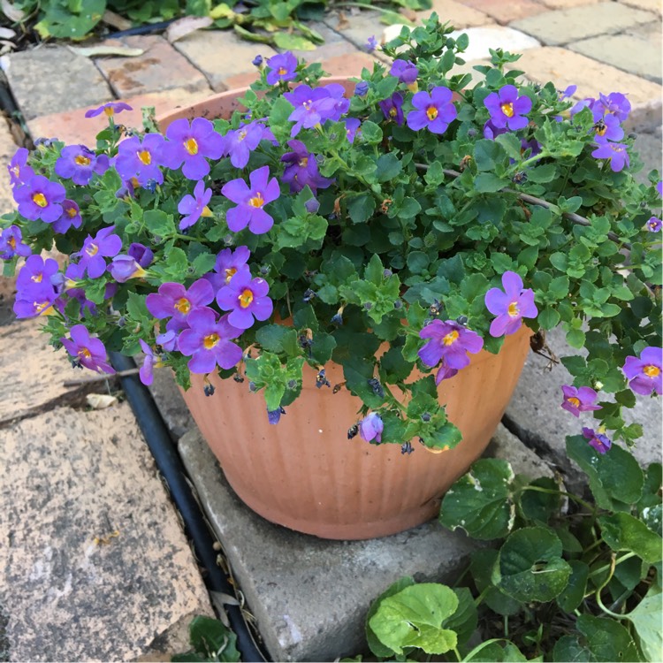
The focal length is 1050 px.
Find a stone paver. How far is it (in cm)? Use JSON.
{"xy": [93, 126], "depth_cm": 80.0}
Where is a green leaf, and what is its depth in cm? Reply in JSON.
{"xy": [416, 619], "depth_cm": 48.9}
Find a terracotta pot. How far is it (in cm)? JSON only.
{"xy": [322, 447], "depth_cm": 47.8}
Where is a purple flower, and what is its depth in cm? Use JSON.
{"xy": [251, 201], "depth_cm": 40.3}
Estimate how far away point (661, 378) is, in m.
0.420
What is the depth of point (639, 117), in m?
0.858
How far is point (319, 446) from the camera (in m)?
0.478
